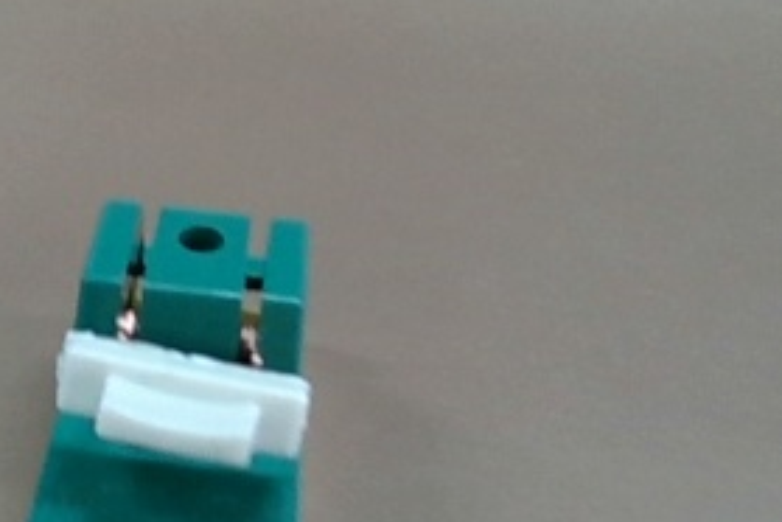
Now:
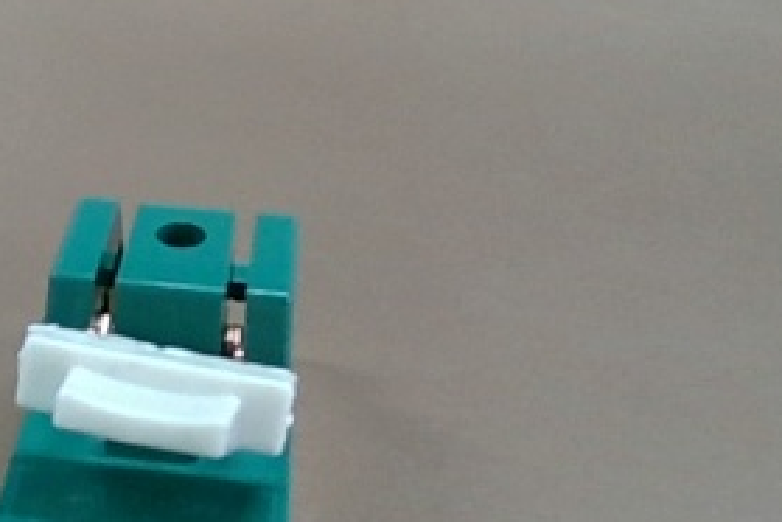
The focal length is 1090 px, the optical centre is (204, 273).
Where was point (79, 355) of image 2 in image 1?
[115, 365]
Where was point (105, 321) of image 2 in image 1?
[130, 319]
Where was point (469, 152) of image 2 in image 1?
[467, 135]
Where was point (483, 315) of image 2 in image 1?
[476, 302]
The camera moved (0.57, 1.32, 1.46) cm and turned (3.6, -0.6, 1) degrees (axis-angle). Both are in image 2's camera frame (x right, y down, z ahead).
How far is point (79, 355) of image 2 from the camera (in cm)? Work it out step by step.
Same point in image 1: (115, 365)
Lens distortion: small
With the camera's turn undone = (115, 365) rotated by (-3.6, 0.6, -1) degrees = (128, 436)
Parallax in y = 436 - 355 = 81 px
Pixels from centre = 436 - 273 = 163 px
Depth = (focal length · move down - pixels from centre · move ahead) / parallax = (1090 · 1.32 - 163 · 1.46) / 81 = (1438.8 - 237.98) / 81 = 1200.82 / 81 = 14.8 cm
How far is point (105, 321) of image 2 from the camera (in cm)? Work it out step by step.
Same point in image 1: (130, 319)
Lens distortion: small
With the camera's turn undone = (130, 319) rotated by (-3.6, 0.6, -1) degrees = (143, 389)
Parallax in y = 389 - 321 = 68 px
Pixels from centre = 389 - 273 = 116 px
Depth = (focal length · move down - pixels from centre · move ahead) / parallax = (1090 · 1.32 - 116 · 1.46) / 68 = (1438.8 - 169.36) / 68 = 1269.44 / 68 = 18.7 cm
